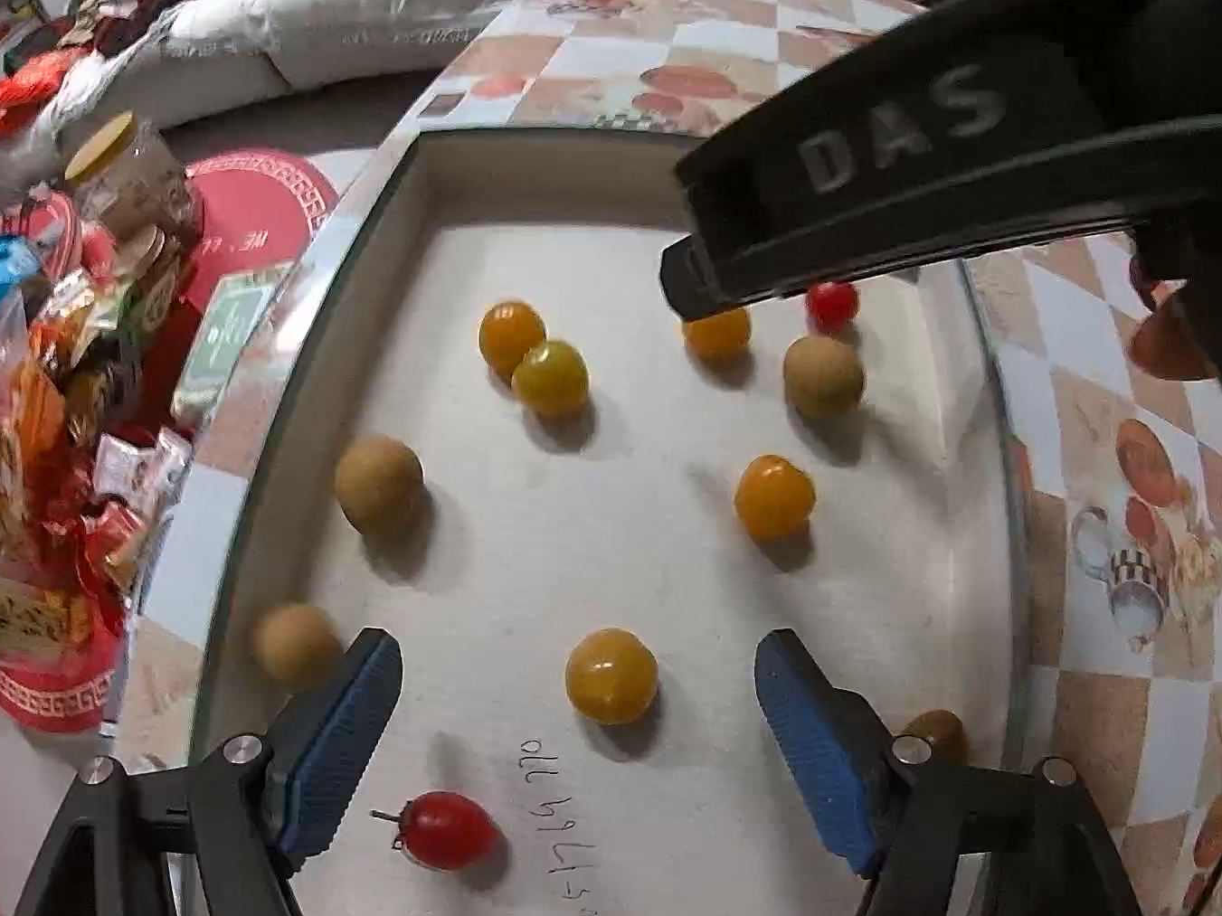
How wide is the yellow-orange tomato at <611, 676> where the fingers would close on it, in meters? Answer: 0.022
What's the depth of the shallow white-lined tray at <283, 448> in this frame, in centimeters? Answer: 14.4
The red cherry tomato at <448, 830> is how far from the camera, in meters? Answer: 0.111
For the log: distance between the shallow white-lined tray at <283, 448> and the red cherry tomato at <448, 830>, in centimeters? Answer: 11.1
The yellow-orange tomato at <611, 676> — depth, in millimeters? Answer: 124
